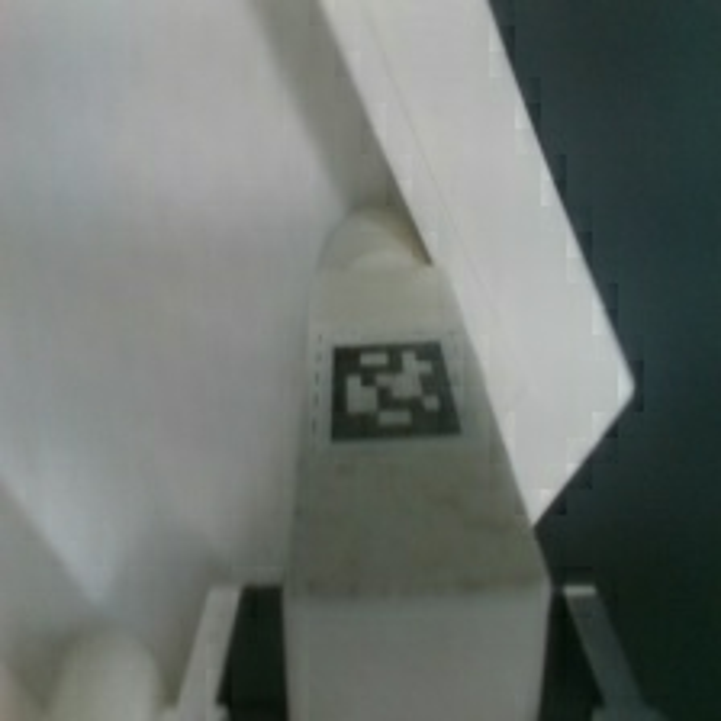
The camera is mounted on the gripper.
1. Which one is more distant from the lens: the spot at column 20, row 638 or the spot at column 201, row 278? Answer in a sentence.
The more distant is the spot at column 20, row 638.
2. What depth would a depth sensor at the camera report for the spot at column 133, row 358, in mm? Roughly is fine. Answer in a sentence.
It's roughly 148mm from the lens.
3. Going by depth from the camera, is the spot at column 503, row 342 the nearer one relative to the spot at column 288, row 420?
Yep
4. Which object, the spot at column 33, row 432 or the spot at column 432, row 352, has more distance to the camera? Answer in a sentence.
The spot at column 33, row 432 sits farther back.
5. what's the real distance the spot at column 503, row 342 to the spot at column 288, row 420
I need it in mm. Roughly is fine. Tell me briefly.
66mm or so.
